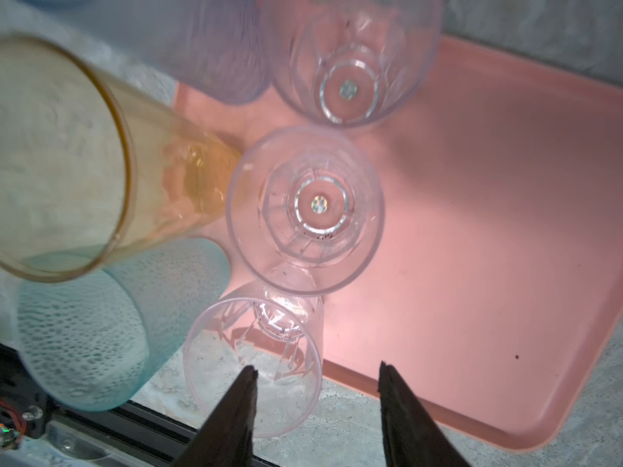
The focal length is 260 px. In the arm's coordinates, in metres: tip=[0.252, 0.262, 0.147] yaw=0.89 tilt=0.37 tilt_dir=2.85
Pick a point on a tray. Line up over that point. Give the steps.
Tray: at (525, 161)
Where the gripper would land: (336, 270)
Gap right in the picture ≈ 0.143 m
Gap up in the picture ≈ 0.085 m
Picture right, in the arm's axes = (cos(yaw), sin(yaw)) = (cos(0.89), sin(0.89)) = (0.629, 0.777)
Picture up, in the arm's axes = (-sin(yaw), cos(yaw)) = (-0.777, 0.629)
Move = gap right × picture right + gap up × picture up = 0.143 × (0.629, 0.777) + 0.085 × (-0.777, 0.629) = (0.024, 0.165) m
Goal = tip + move = (0.252, 0.262) + (0.024, 0.165) = (0.276, 0.427) m
Length of the move = √(0.024² + 0.165²) = 0.167 m
Lined up already (within 0.02 m)? 0.167 ≥ 0.02, so no
